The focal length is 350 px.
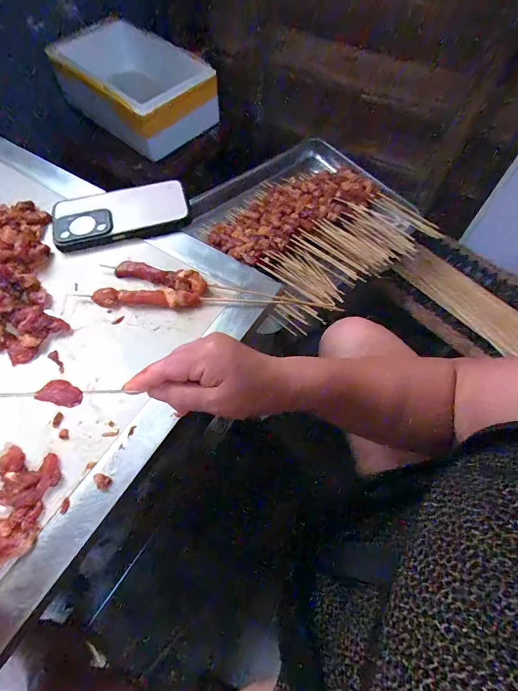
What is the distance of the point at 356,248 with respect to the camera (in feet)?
2.09

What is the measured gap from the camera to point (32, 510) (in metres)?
0.29

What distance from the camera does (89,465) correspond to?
1.029ft

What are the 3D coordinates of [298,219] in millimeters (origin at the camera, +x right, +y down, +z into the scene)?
(74, -238, 654)

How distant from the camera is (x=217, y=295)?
393 millimetres

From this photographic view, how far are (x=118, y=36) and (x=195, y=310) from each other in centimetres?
100.1

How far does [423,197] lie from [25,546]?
88.1 cm

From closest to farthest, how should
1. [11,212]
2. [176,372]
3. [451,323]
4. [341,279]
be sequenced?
[176,372] → [11,212] → [341,279] → [451,323]

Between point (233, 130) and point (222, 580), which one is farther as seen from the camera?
point (233, 130)

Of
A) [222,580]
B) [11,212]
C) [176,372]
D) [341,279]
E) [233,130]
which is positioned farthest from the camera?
[233,130]

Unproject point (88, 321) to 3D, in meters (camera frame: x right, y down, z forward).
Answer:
(-0.188, -0.026, 0.382)

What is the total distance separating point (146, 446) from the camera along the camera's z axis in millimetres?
323

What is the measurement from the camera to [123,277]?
0.41 meters

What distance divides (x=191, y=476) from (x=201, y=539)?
66 millimetres

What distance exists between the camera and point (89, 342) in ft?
1.22

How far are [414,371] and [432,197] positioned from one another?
581mm

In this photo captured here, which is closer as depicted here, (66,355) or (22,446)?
(22,446)

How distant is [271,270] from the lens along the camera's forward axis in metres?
0.61

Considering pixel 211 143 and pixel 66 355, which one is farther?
pixel 211 143

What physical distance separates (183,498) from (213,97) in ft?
2.60

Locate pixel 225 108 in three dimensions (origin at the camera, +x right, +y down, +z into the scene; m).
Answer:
(-0.075, -0.523, 0.763)

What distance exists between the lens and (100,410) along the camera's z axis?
0.34 metres

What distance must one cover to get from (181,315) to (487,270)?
0.69 m
